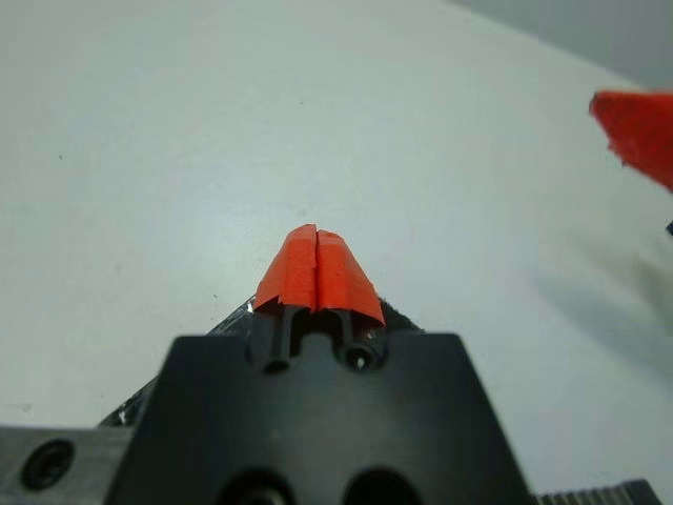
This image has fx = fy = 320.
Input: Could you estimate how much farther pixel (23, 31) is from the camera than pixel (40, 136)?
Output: About 6.3 cm.
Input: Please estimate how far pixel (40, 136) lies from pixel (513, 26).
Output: About 50.4 cm.
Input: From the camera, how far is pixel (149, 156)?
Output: About 16.6 cm.
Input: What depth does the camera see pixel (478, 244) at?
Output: About 16.3 cm.
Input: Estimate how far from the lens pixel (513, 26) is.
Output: About 38.6 cm.
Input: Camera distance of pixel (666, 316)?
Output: About 15.5 cm.
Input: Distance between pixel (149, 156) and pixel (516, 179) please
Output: About 21.7 cm.
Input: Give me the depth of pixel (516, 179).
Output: About 20.0 cm.
